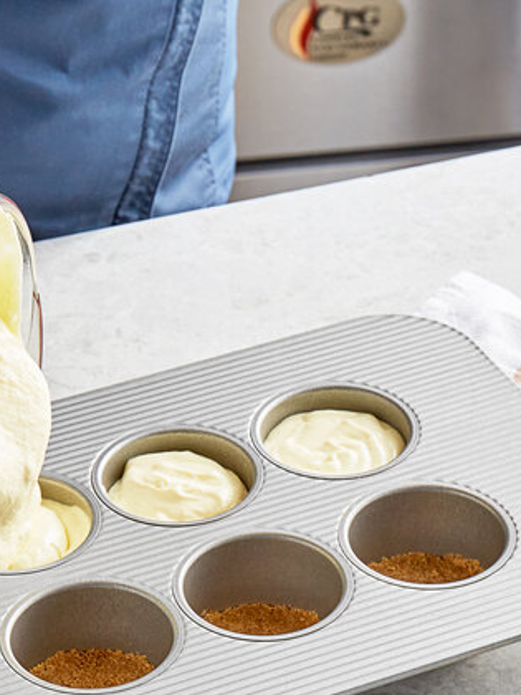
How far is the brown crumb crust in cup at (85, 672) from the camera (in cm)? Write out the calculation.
Edges: (31, 669), (154, 669)
Physical span ≈ 9.5 cm
Apparent span = 154 - 31 = 123 px
Focal length ≈ 1320 px
Distance = focal length × physical span / apparent span = 1320 × 9.5 / 123 = 102.0 cm
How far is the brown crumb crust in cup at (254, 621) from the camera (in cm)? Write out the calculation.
Edges: (203, 618), (319, 618)
Physical span ≈ 9.4 cm
Apparent span = 319 - 203 = 116 px
Distance = focal length × physical span / apparent span = 1320 × 9.4 / 116 = 107.0 cm
